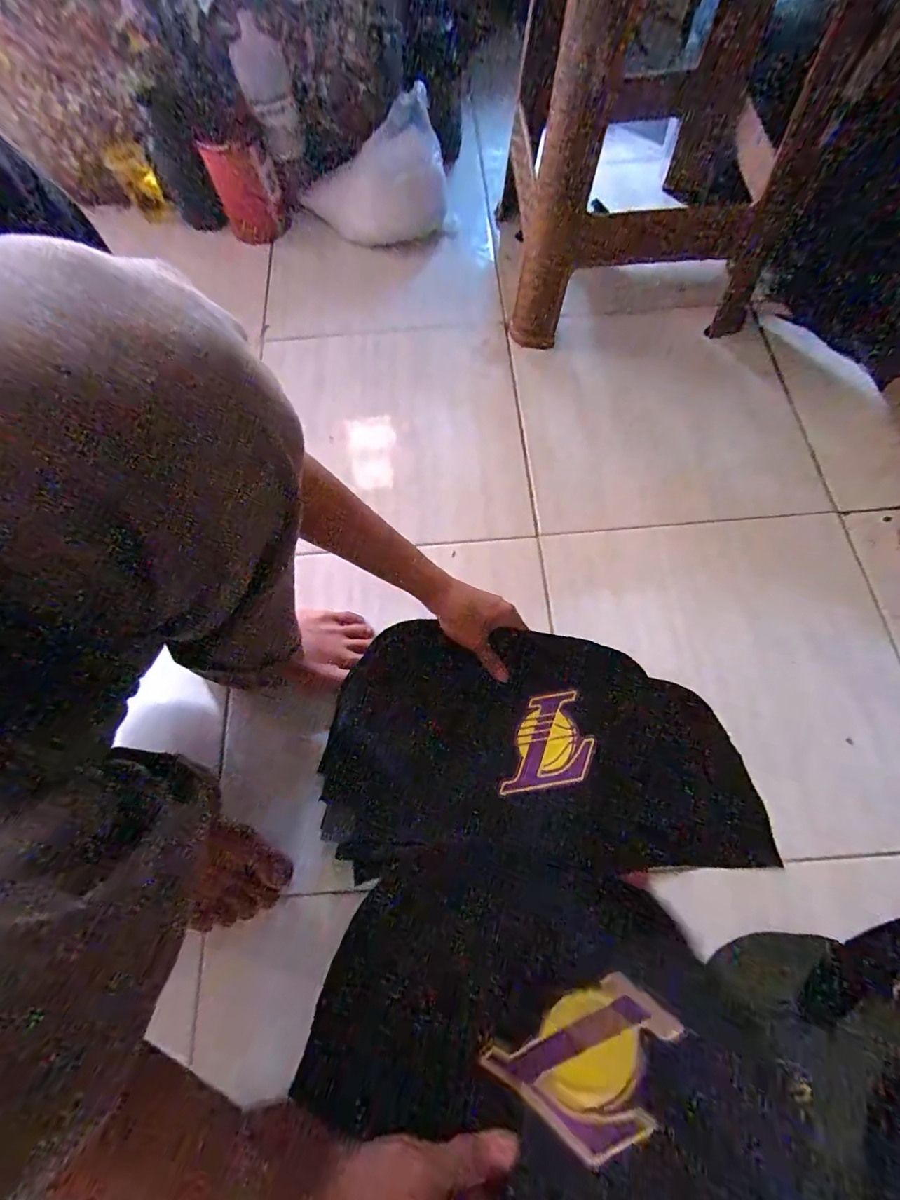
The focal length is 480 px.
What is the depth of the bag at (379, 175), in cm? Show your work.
Endpoints: (423, 85), (304, 207)
Actual size: about 30.9 cm
Size in the image = sqrt((423 - 304)^2 + (207 - 85)^2) = 170 px
Distance from the camera = focal length * actual size / size in the image = 480 * 30.9 / 170 = 87.2 cm
